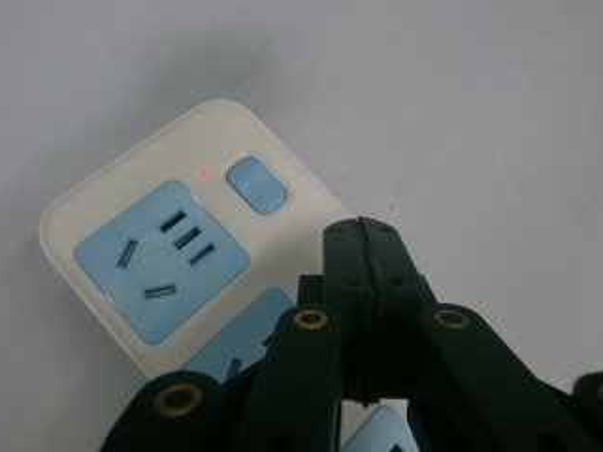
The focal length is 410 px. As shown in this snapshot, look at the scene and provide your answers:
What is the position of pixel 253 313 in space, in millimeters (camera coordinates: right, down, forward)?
(-13, 23, 109)

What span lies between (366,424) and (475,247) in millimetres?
88

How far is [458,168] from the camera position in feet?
0.541

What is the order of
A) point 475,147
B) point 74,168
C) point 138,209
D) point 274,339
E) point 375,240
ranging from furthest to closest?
point 475,147, point 74,168, point 138,209, point 375,240, point 274,339

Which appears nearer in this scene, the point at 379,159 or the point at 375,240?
the point at 375,240

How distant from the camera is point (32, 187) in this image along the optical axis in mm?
141

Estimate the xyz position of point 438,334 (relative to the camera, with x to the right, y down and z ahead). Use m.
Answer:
(0.023, 0.018, 0.067)

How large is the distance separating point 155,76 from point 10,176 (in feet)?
0.205

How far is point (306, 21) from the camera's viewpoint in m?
0.180

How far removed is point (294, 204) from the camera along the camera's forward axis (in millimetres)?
121

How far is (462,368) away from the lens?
2.32 inches

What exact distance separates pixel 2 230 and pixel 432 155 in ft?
0.515

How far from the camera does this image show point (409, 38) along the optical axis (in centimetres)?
18.5

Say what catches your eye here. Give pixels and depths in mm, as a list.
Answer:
- blue switch button (255, 183): 122 mm
- small red light (204, 174): 120 mm
- strip (225, 127): 127 mm

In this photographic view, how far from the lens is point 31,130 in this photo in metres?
0.148

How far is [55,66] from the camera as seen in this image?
0.517 feet

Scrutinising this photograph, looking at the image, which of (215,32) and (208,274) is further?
(215,32)

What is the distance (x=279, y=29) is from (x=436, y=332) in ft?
0.505
